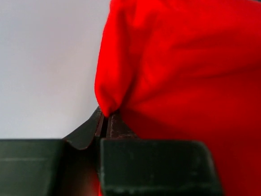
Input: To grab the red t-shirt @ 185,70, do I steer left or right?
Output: right
